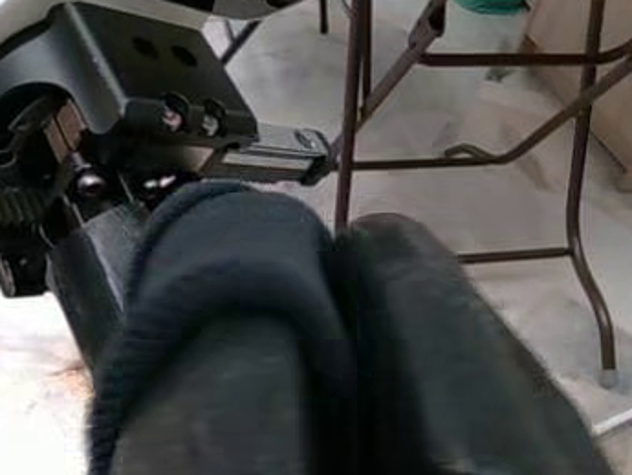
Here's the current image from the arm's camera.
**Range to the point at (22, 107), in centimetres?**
About 14.3cm

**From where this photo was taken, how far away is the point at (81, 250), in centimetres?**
About 13.1cm

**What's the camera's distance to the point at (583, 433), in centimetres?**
About 7.8cm

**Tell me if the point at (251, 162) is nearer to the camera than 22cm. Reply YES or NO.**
YES

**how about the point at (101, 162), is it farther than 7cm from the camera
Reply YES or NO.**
YES

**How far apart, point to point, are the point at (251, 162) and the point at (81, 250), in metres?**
About 0.048m

